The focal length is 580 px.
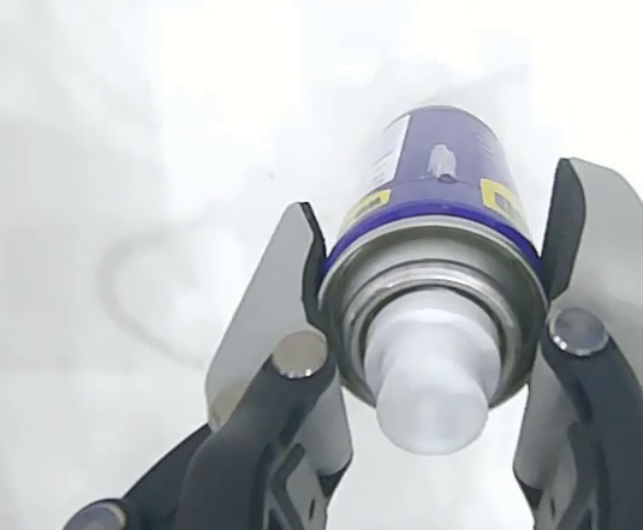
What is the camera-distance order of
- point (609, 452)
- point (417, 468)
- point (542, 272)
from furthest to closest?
point (417, 468), point (542, 272), point (609, 452)

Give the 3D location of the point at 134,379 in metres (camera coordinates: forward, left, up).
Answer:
(0.265, 0.074, -0.046)

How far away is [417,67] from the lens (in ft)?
0.58

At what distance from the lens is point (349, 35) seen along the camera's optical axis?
178 mm

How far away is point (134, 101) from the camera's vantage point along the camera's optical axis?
0.21m

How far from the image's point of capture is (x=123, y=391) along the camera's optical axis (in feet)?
0.89

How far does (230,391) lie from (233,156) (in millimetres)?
127

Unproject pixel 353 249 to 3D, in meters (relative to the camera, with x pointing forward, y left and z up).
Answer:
(0.099, -0.005, 0.002)

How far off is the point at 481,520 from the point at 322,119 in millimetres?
186

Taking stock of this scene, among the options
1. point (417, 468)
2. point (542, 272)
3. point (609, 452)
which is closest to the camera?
point (609, 452)

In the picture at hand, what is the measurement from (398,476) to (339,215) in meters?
0.12

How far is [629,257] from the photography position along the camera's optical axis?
0.09m

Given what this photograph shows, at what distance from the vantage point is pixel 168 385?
0.26 m

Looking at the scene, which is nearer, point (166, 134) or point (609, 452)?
point (609, 452)

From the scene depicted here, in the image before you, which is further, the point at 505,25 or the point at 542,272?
the point at 505,25

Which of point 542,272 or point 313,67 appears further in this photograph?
point 313,67

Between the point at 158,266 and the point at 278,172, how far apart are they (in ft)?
0.20

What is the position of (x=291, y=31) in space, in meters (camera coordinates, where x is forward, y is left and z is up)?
(0.182, 0.011, 0.072)

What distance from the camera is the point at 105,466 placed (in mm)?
294

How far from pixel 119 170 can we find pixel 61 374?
0.10m

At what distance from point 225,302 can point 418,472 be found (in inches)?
4.23

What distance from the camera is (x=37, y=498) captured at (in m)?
0.31

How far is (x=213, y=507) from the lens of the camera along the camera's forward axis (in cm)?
7.5
